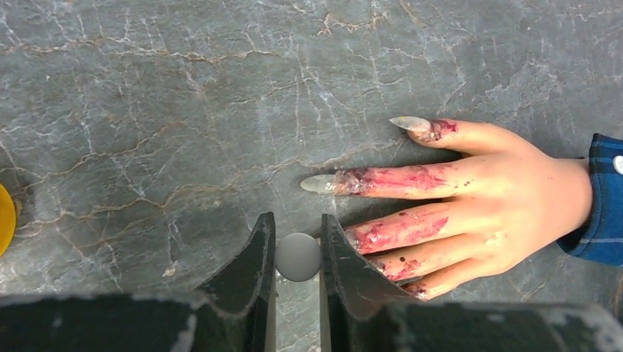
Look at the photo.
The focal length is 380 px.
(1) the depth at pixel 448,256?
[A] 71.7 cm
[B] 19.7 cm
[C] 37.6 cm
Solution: [B] 19.7 cm
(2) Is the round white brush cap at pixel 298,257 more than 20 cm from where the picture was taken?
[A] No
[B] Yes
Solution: [A] No
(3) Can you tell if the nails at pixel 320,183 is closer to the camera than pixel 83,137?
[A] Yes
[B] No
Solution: [B] No
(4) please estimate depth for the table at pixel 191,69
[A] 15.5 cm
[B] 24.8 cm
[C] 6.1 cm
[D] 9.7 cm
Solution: [A] 15.5 cm
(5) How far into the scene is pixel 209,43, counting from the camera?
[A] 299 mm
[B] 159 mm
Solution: [B] 159 mm
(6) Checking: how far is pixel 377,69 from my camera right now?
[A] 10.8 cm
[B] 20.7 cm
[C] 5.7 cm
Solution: [B] 20.7 cm
